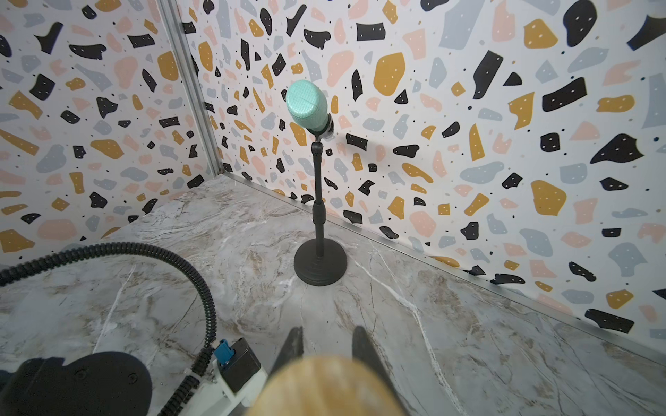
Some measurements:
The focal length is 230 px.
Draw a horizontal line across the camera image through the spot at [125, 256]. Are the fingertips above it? No.
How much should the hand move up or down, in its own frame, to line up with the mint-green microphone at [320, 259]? 22.3 centimetres down.
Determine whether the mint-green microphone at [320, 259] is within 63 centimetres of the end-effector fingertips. Yes.
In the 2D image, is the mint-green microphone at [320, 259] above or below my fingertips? Above.
